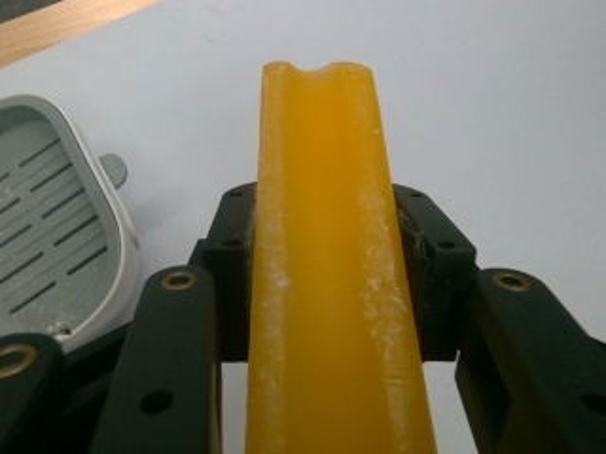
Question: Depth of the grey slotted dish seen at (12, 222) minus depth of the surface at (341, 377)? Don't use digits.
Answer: Twelve centimetres.

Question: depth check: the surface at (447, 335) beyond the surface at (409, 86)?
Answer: No.

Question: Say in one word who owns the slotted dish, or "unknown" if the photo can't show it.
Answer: Unknown

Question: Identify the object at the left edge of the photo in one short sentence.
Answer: It is a grey and white slotted tray that looks like a soap dish.

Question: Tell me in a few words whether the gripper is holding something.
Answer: Yes, it is.

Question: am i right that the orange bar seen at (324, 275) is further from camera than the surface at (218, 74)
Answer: No.

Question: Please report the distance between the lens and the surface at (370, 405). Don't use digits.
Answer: Seven centimetres.

